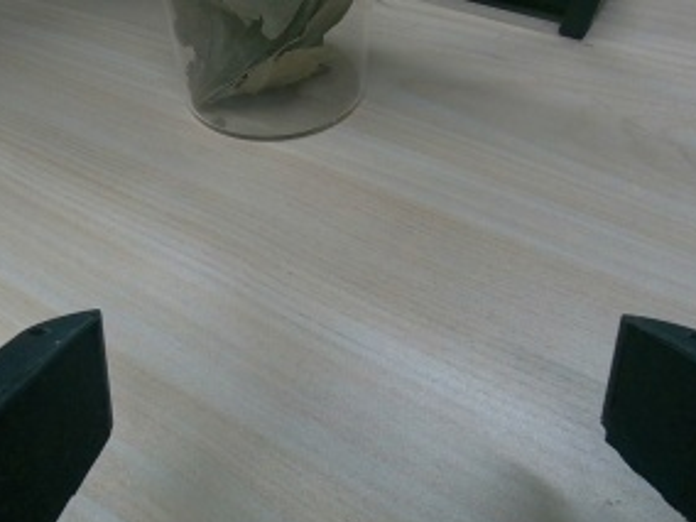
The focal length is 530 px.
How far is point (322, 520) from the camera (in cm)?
10.6
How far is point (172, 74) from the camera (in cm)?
20.0
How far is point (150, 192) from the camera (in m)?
0.163
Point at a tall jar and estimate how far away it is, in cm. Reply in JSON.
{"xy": [270, 55], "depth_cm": 15.7}
